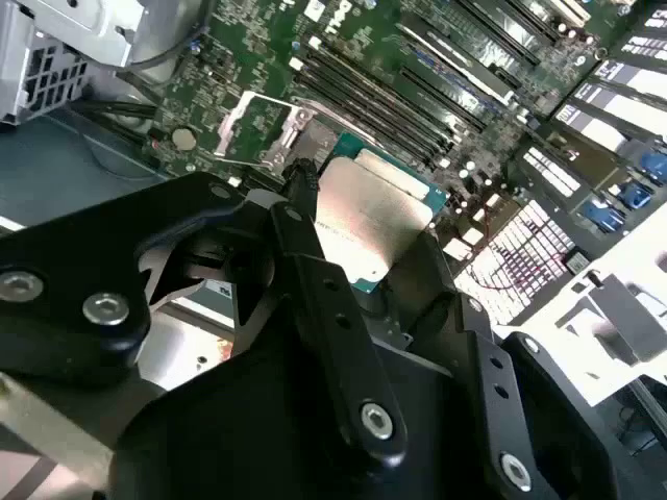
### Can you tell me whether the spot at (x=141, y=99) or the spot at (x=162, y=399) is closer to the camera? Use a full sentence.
Comparing the spot at (x=141, y=99) and the spot at (x=162, y=399), the smaller distance from the camera belongs to the spot at (x=162, y=399).

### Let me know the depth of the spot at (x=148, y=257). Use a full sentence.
From the lens, the spot at (x=148, y=257) is about 8.5 cm away.

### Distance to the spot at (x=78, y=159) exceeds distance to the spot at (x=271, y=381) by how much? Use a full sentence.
The additional distance from the camera to the spot at (x=78, y=159), beyond the spot at (x=271, y=381), is 25.8 cm.

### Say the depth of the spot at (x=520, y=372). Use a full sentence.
In camera coordinates, the spot at (x=520, y=372) has a depth of 10.7 cm.

